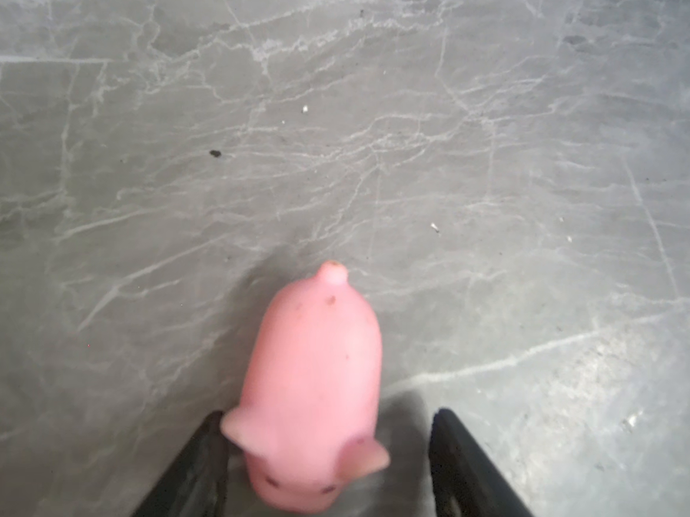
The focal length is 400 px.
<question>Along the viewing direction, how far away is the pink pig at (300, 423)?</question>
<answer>Maybe 81 millimeters.</answer>
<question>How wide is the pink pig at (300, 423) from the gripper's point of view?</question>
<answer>Close to 35 millimeters.</answer>
